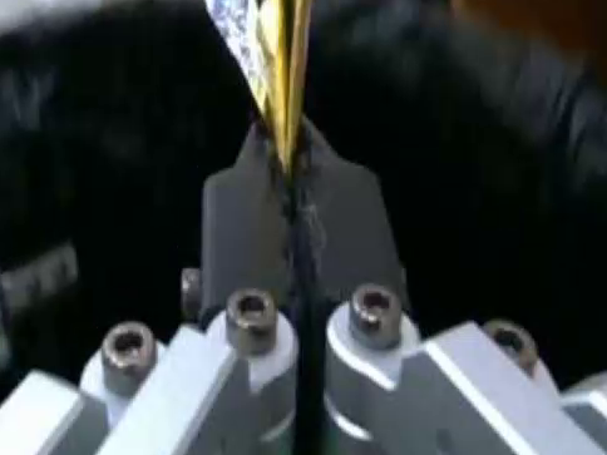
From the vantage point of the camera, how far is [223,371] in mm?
81

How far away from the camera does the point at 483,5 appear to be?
65.4cm

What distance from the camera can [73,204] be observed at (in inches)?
8.17

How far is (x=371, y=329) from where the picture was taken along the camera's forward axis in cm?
9.5

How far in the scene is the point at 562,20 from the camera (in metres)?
0.737

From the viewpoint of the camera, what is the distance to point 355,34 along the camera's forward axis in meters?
0.175

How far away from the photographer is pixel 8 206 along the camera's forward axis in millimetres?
195

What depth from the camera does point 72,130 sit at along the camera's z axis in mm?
196
